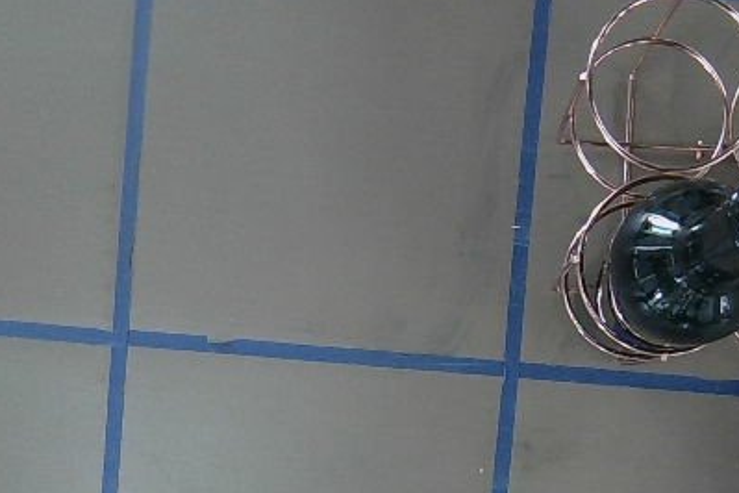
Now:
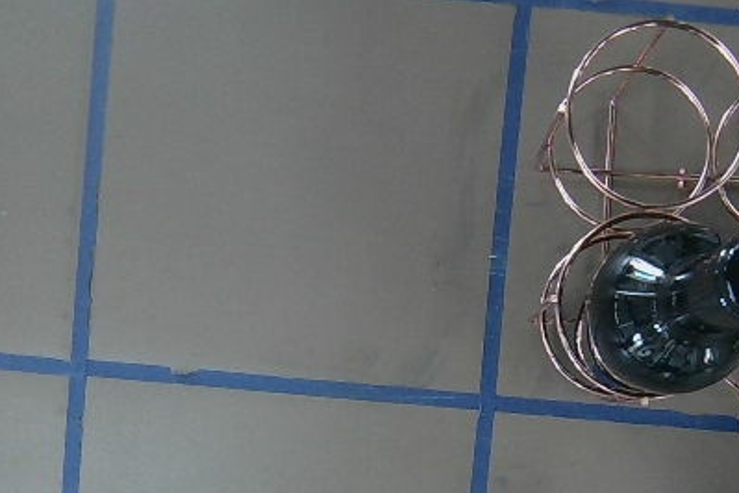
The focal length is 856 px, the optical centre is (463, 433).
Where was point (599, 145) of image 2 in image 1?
[619, 118]
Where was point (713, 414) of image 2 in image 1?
[732, 379]
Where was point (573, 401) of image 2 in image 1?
[595, 367]
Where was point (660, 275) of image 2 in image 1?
[676, 228]
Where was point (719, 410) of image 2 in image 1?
[737, 375]
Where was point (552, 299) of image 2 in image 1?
[574, 261]
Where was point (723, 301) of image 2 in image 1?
[737, 242]
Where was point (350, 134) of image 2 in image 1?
[379, 111]
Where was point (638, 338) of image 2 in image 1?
[657, 291]
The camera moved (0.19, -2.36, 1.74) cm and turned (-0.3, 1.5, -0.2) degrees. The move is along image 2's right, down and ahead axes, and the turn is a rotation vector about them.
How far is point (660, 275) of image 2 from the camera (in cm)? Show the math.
In image 1: (676, 228)
Lens distortion: small
Without the rotation = (676, 228) rotated by (0.3, -1.5, 0.2) degrees = (653, 225)
Shift in y = 225 - 275 = -50 px
Pixels from centre = 225 - 433 = -208 px
Depth = (focal length * move down - pixels from centre * move ahead) / shift = (856 * (-2.36) - (-208) * 1.74) / (-50) = (-2020.16 - (-361.92)) / (-50) = -1658.24 / (-50) = 33.2 cm
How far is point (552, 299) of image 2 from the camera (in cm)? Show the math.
In image 1: (574, 261)
Lens distortion: small
Without the rotation = (574, 261) rotated by (0.3, -1.5, 0.2) degrees = (552, 257)
Shift in y = 257 - 299 = -42 px
Pixels from centre = 257 - 433 = -176 px
Depth = (focal length * move down - pixels from centre * move ahead) / shift = (856 * (-2.36) - (-176) * 1.74) / (-42) = (-2020.16 - (-306.24)) / (-42) = -1713.92 / (-42) = 40.8 cm
